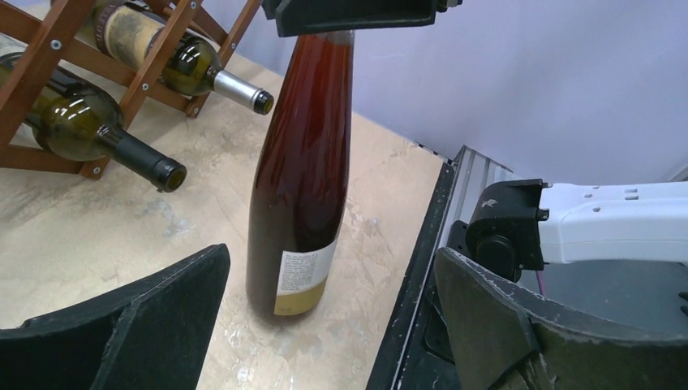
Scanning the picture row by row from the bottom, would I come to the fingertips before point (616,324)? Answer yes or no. No
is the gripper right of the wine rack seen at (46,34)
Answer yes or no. Yes
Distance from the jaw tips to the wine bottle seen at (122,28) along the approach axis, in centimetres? 33.7 cm
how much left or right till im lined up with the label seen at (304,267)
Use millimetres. Left: 28 mm
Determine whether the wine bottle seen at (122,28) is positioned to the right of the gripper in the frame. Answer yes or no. No
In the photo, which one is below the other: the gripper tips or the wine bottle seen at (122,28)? The gripper tips
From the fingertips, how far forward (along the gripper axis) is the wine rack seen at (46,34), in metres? 0.187 m
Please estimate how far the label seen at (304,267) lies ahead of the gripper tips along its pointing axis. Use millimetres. 63 mm
